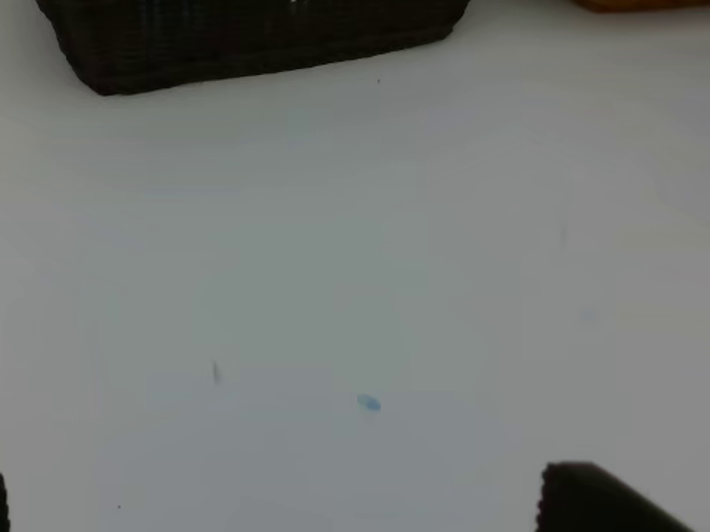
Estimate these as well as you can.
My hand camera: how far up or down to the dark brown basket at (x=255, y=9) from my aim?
up: 1.8 centimetres
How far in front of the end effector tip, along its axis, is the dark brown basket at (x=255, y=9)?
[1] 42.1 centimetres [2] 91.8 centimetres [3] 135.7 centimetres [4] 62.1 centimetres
1
